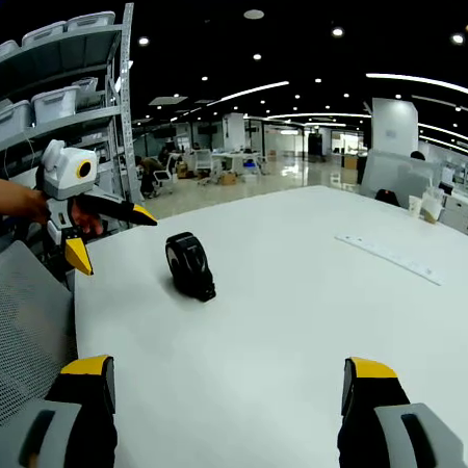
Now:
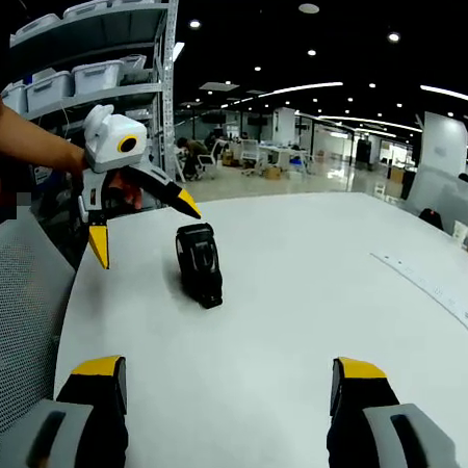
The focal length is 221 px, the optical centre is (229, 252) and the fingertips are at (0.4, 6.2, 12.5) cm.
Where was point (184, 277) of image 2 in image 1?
[177, 279]
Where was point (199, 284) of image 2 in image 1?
[192, 283]
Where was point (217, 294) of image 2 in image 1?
[211, 288]
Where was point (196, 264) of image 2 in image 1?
[190, 266]
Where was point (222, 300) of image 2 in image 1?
[215, 293]
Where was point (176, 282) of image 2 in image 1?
[170, 285]
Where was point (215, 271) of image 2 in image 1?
[205, 270]
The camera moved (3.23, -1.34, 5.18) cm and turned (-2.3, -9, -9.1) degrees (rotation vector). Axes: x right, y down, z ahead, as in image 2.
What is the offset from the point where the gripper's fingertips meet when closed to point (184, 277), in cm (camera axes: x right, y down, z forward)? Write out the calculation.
Match in image 1: (177, 279)
Lens distortion: small
Corrected for the turn = (177, 279) rotated by (2.3, 9, 9.1) degrees = (210, 264)
Parallax in x = 210 − 184 = 26 px
Pixels from centre = 210 − 229 = -19 px
Depth = (focal length × move right − pixels from centre × move ahead) / parallax = (221 × 3.23 − (-19) × 5.18) / 26 = (713.83 − (-98.42)) / 26 = 812.25 / 26 = 31.2 cm
Right of the camera ≈ -6.5 cm
Down from the camera ≈ 3.6 cm
From the fingertips = (right, down, depth) − fingertips = (-6.5, 3.6, 31.2) − (0.4, 6.2, 12.5) = (-6.9, -2.6, 18.7) cm
If I closed now, would that point be between the fingertips? no
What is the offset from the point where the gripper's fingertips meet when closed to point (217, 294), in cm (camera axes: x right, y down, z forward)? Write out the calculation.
Match in image 1: (211, 288)
Lens distortion: small
Corrected for the turn = (211, 288) rotated by (2.3, 9, 9.1) degrees = (241, 278)
Parallax in x = 241 − 217 = 24 px
Pixels from centre = 241 − 229 = 12 px
Depth = (focal length × move right − pixels from centre × move ahead) / parallax = (221 × 3.23 − 12 × 5.18) / 24 = (713.83 − 62.16) / 24 = 651.67 / 24 = 27.2 cm
Right of the camera = (x − centre x) × depth / focal length = (217 − 229) × 27.2 / 221 = -1.5 cm
Down from the camera = (y − centre y) × depth / focal length = (294 − 252) × 27.2 / 221 = 5.2 cm
From the fingertips = (right, down, depth) − fingertips = (-1.5, 5.2, 27.2) − (0.4, 6.2, 12.5) = (-1.9, -1.0, 14.7) cm
If I closed now, would that point be between the fingertips? no
